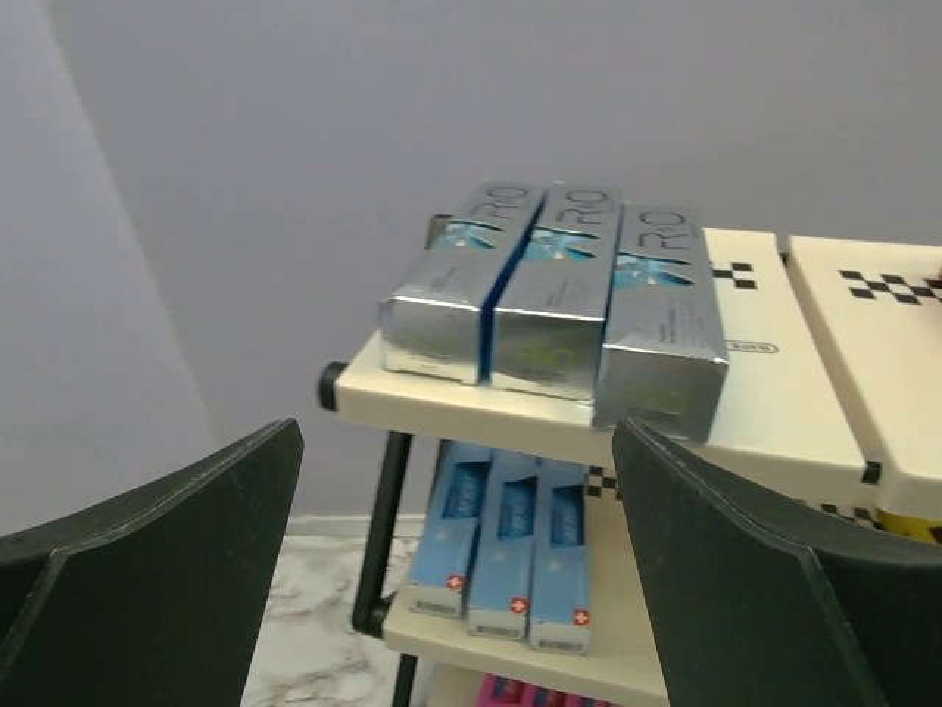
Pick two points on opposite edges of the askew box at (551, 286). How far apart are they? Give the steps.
True span ≈ 4.6 cm
Endpoints: (510, 280), (608, 296)
Span in pixels = sqrt((608 - 510)^2 + (296 - 280)^2) = 99 px
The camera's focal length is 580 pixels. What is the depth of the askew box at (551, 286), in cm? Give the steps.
Depth = focal length * true span / span in pixels = 580 * 4.6 / 99 = 26.9 cm
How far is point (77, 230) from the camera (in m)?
0.471
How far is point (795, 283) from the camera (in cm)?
37.0
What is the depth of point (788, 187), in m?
0.508
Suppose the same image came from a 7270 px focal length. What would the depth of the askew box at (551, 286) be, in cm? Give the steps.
Depth = focal length * true span / span in pixels = 7270 * 4.6 / 99 = 337.8 cm
